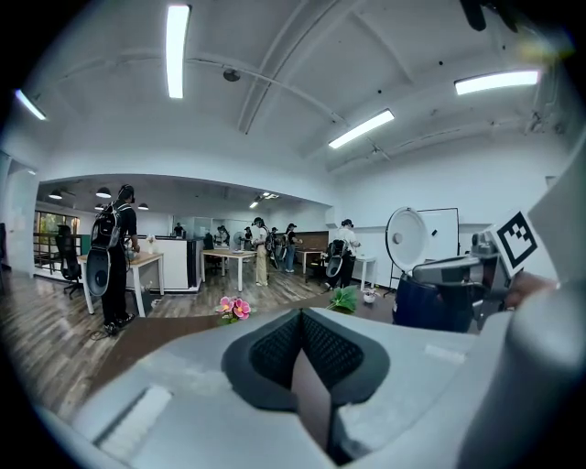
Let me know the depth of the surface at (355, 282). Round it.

~3.3 m

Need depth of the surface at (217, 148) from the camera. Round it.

~2.2 m

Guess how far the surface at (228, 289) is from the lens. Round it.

~2.5 m

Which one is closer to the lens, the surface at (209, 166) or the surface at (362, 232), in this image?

The surface at (209, 166)

